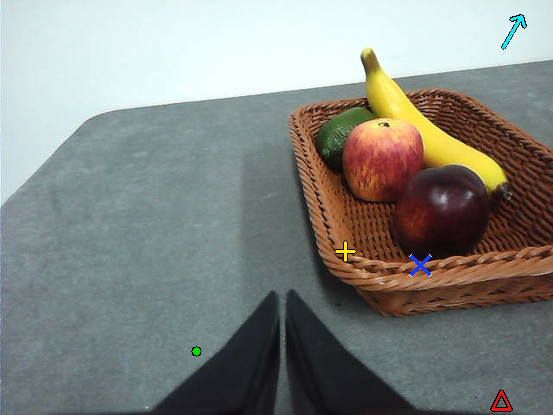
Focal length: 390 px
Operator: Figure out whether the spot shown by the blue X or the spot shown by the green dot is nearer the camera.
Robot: spot shown by the blue X
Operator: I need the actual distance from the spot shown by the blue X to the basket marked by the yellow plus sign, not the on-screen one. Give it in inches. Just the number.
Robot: 1.6
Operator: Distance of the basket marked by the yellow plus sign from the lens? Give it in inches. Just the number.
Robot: 9.0
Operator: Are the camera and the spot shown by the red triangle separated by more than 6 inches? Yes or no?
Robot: yes
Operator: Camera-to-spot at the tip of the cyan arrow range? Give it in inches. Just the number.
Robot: 27.2
